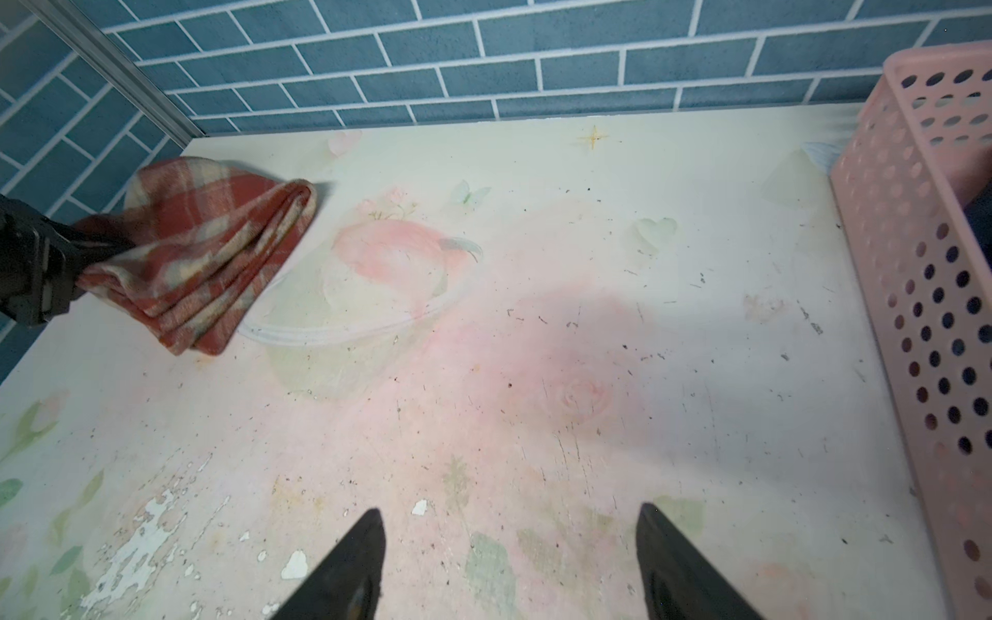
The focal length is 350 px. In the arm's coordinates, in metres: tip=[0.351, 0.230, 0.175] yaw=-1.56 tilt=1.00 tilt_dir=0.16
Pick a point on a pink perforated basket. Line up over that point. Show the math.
Pink perforated basket: pixel (914, 164)
Going straight down, the gripper lands at: (555, 529)
Offset right in the picture: about 0.241 m
Offset up in the picture: about 0.181 m
Picture right, in the arm's axes = (cos(yaw), sin(yaw)) = (cos(-1.56), sin(-1.56)) = (0.011, -1.000)
Picture up, in the arm's axes = (-sin(yaw), cos(yaw)) = (1.000, 0.011)
Move = offset right * picture right + offset up * picture up = 0.241 * (0.011, -1.000) + 0.181 * (1.000, 0.011) = (0.184, -0.239) m
Target = tip + move = (0.351, 0.230) + (0.184, -0.239) = (0.535, -0.009) m
Length of the move = sqrt(0.184^2 + (-0.239)^2) = 0.302 m
Lined up to begin with (within 0.02 m)? 0.302 >= 0.02, so no
